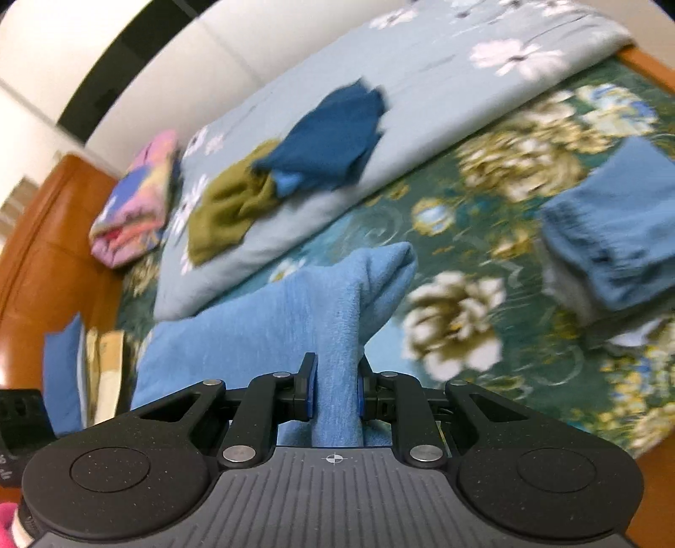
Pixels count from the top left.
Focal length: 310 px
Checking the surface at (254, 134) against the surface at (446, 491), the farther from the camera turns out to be the surface at (254, 134).
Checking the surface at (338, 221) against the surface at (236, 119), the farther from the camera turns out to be the surface at (236, 119).
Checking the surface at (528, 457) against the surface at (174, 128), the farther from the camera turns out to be the surface at (174, 128).
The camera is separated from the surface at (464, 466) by 51 mm.
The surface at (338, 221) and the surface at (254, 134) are 638 mm apart.
